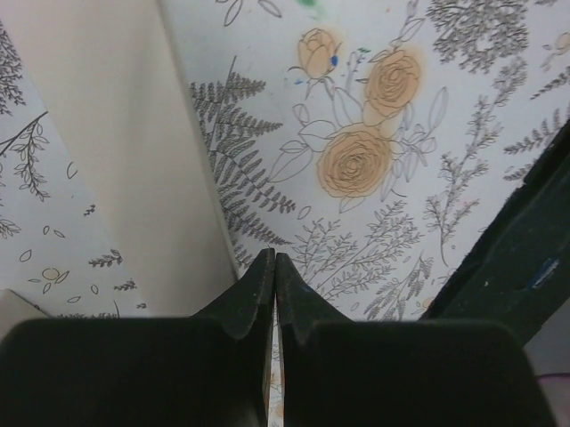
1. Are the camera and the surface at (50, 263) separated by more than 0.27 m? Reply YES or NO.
NO
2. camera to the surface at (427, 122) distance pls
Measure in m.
roughly 0.17 m
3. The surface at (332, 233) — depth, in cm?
roughly 20 cm
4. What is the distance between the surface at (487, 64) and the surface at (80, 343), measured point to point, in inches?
roughly 8 in
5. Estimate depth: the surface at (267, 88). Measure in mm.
roughly 147 mm
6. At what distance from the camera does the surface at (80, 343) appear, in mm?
roughly 32 mm
